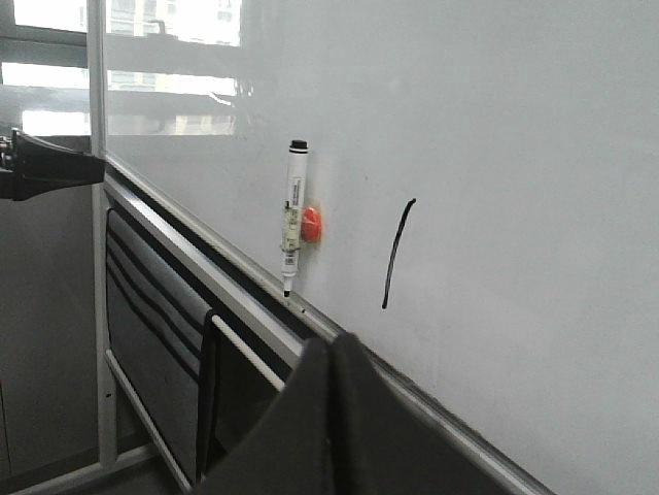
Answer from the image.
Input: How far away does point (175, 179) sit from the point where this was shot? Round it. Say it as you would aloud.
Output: twenty-six inches
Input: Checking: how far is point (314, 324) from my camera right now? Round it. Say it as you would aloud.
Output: seventeen inches
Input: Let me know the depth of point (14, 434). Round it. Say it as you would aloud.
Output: forty-one inches
